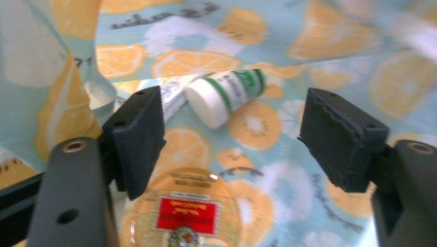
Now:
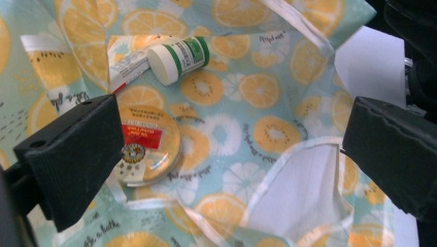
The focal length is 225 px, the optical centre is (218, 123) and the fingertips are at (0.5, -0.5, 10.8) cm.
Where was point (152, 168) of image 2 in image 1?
out of view
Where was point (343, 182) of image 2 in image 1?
out of view
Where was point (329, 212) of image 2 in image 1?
out of view
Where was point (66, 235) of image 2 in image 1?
out of view
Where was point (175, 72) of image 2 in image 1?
[224, 112]
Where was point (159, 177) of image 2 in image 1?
out of view
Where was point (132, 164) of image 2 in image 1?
out of view
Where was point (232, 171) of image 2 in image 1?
[305, 245]
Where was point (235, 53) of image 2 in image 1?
[290, 71]
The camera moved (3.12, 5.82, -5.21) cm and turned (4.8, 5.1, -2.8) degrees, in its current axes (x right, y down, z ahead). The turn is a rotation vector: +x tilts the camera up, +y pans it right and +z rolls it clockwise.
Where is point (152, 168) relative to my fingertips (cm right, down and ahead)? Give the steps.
In image 1: out of view, so can't triangulate
Depth by eye ≈ 17.5 cm
Right of the camera = (x − centre x) × depth / focal length = (152 − 218) × 17.5 / 225 = -5.1 cm
Down from the camera = (y − centre y) × depth / focal length = (168 − 123) × 17.5 / 225 = 3.5 cm
Offset = (right, down, depth) − fingertips = (-5.1, 3.5, 17.5) − (0.5, -0.5, 10.8) = (-5.6, 4.0, 6.7) cm
Would the fingertips close on that exact spot? no
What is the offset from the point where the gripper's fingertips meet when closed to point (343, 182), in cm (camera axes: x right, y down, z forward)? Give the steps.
In image 1: out of view, so can't triangulate
Depth by eye ≈ 21.7 cm
Right of the camera ≈ 12.2 cm
Down from the camera ≈ 5.8 cm
Offset = (right, down, depth) − fingertips = (12.2, 5.8, 21.7) − (0.5, -0.5, 10.8) = (11.7, 6.3, 10.9) cm
Would the fingertips close on that exact spot? no
